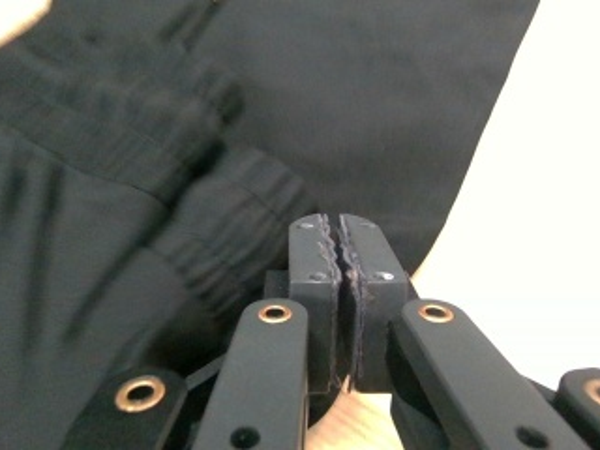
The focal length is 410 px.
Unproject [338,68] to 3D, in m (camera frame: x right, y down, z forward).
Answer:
(0.017, -0.069, 0.179)

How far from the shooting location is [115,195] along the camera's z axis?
0.479 ft

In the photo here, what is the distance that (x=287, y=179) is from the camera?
0.144 m

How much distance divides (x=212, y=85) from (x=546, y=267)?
0.145m

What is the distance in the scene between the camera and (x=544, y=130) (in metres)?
0.147

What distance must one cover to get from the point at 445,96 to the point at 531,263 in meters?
0.072

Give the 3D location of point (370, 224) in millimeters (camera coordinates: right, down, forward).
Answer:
(17, 0, 100)

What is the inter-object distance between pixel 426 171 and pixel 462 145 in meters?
0.016

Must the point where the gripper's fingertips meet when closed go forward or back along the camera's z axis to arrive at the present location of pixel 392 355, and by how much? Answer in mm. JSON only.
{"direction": "back", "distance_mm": 38}

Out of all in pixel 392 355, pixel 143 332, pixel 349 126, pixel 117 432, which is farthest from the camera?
pixel 349 126

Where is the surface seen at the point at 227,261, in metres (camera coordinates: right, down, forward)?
(-0.022, 0.011, 0.125)

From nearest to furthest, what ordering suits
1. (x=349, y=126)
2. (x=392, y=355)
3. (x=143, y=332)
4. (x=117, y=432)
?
(x=117, y=432)
(x=392, y=355)
(x=143, y=332)
(x=349, y=126)

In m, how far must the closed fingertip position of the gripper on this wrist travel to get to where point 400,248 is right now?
0.031

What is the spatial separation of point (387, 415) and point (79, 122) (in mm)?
160

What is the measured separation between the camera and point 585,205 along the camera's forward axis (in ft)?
0.429

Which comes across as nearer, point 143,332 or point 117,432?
point 117,432

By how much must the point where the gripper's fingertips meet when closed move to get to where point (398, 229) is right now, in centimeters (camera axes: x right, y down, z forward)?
(2.5, -0.5, 2.4)

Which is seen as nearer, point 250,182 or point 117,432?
point 117,432

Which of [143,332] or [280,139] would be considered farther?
[280,139]

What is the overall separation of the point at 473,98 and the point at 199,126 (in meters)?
0.107

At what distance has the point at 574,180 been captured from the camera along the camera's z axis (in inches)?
5.36

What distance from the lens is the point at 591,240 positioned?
0.127 metres

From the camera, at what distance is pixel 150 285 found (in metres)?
0.123

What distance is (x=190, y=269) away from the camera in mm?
124

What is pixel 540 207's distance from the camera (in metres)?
0.136

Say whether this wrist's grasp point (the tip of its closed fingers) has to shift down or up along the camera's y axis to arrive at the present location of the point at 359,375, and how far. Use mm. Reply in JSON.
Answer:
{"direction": "down", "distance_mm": 24}
